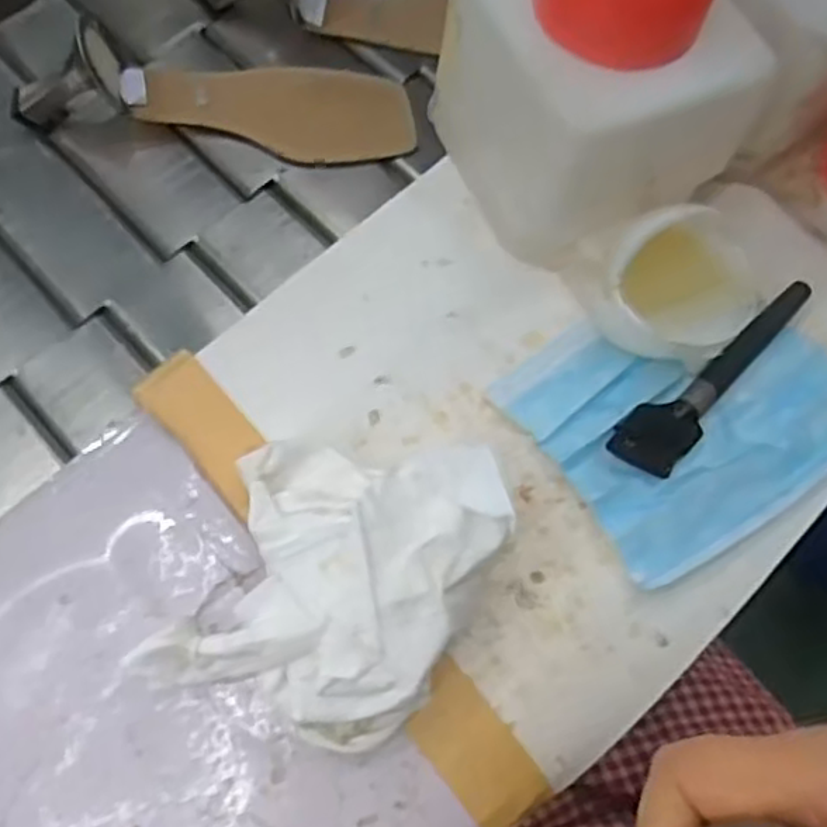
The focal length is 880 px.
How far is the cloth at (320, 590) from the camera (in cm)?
36.2
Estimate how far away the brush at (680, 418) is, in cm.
42.3
